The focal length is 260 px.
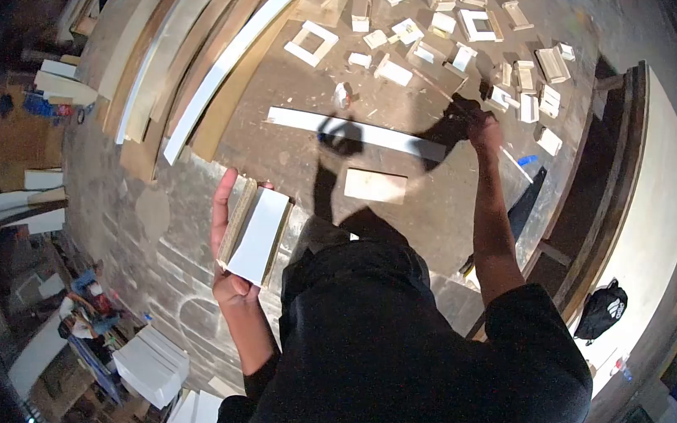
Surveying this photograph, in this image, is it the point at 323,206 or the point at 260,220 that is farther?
the point at 323,206

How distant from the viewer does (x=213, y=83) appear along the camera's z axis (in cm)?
60.2

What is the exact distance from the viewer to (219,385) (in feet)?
5.622

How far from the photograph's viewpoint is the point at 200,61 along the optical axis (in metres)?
0.603

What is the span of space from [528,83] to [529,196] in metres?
0.327

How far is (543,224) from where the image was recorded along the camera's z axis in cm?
58.9

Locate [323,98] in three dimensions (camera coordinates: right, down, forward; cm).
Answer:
(-4.2, -29.0, 62.0)

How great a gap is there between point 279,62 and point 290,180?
32.9cm

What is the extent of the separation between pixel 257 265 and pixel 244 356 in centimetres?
20.4

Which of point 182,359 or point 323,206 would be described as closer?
point 323,206

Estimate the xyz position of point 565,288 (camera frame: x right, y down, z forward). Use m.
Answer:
(1.000, 0.358, 0.781)

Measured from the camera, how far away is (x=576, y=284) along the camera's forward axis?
712 millimetres

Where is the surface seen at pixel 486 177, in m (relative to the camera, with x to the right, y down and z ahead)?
(0.309, -0.071, 0.476)

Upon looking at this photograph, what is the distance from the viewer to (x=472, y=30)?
19.99 inches

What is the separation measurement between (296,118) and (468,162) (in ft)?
1.517

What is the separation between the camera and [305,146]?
648 millimetres

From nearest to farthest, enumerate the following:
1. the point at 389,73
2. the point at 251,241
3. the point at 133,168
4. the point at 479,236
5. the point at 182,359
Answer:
the point at 251,241
the point at 479,236
the point at 389,73
the point at 133,168
the point at 182,359

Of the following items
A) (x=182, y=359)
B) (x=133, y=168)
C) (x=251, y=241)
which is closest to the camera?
(x=251, y=241)

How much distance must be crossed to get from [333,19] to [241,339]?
765 millimetres

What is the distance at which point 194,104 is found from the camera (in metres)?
0.620

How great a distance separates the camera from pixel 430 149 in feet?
1.983

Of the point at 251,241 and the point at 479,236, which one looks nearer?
the point at 251,241

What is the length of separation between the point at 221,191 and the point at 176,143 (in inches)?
21.11
